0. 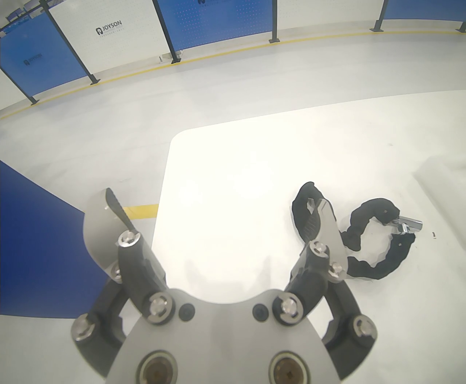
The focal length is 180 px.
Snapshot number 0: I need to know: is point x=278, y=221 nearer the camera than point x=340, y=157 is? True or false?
true

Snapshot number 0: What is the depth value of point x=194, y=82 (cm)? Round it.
200

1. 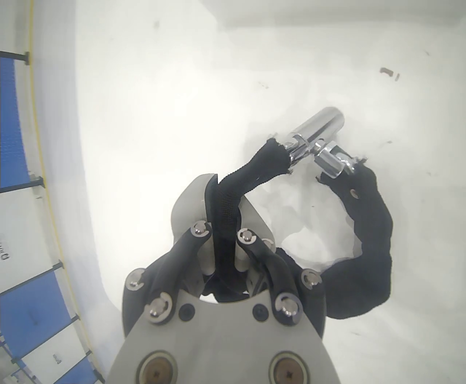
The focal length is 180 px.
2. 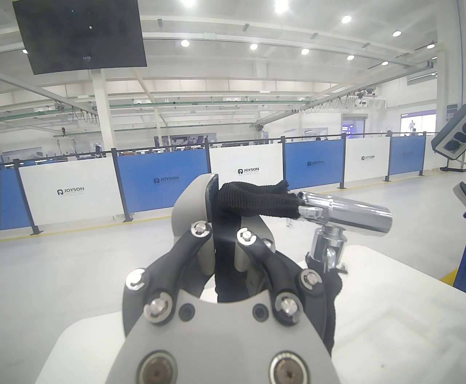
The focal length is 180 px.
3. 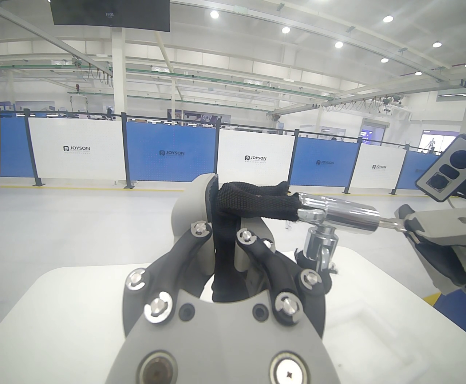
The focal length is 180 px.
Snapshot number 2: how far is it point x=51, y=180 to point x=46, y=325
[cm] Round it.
233

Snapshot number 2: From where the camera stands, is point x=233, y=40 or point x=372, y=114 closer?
point x=233, y=40

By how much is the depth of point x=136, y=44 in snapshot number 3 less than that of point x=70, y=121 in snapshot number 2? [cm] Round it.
65

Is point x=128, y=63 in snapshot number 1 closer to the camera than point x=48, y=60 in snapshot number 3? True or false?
true

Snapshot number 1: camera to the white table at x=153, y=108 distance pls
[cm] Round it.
19

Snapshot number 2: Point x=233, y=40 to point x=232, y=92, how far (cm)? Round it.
202

